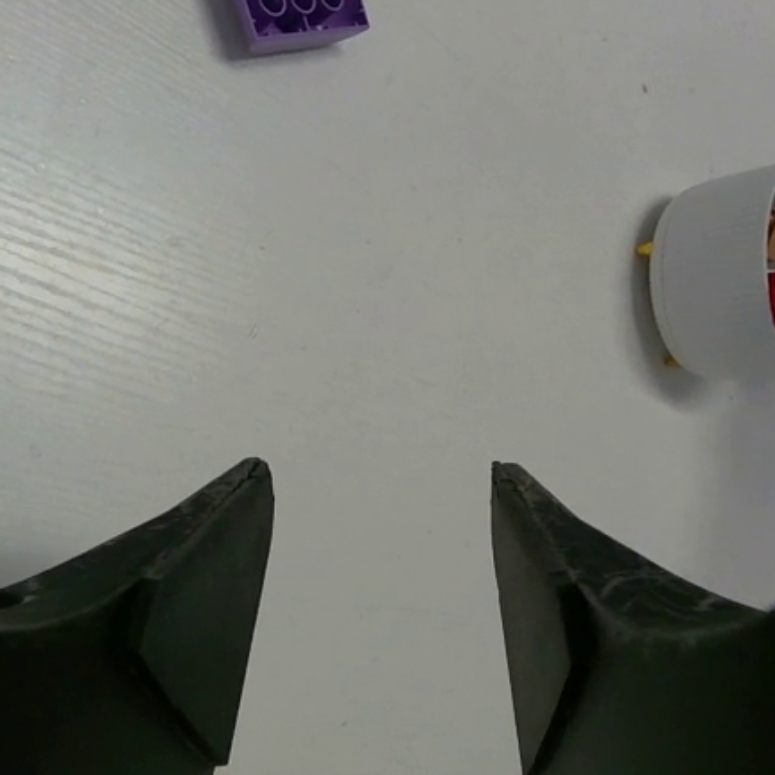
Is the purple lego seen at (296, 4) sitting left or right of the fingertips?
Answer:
Left.
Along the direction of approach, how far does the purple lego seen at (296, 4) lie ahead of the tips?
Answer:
~10 inches.
